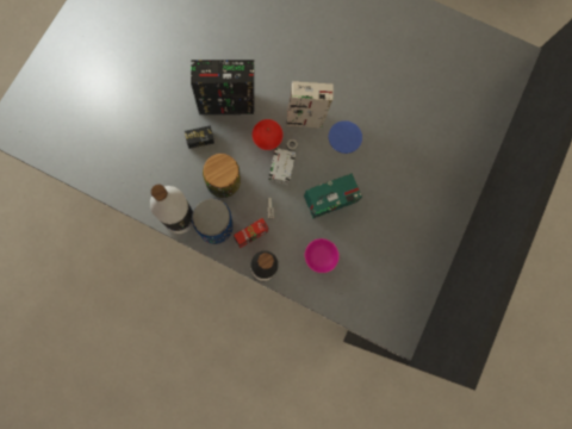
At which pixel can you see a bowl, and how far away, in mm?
(322, 255), 1288 mm

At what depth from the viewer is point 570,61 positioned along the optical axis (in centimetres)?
117.8

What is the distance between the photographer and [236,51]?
1372 millimetres

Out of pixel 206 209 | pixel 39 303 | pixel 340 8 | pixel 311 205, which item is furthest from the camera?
pixel 39 303

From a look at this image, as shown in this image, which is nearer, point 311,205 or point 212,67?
point 212,67

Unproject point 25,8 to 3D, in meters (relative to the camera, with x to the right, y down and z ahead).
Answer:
(-1.201, -0.948, 2.317)

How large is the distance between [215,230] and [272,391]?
116.8 cm

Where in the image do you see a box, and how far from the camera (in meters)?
[223, 86], 1.164 meters

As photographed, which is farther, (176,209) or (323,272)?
(323,272)

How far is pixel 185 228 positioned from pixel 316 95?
0.433 m

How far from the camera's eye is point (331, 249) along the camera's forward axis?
4.216 ft

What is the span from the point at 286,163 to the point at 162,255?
105.7 cm

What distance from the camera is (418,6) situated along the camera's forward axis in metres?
1.429

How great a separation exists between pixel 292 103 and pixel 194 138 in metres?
0.266

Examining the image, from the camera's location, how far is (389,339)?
49.93 inches

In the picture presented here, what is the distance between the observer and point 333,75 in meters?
1.378

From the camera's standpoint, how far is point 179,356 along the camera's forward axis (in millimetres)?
2100

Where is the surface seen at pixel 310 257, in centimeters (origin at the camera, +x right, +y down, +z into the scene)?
(5.8, 10.5, 128.3)

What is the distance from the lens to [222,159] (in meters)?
1.207
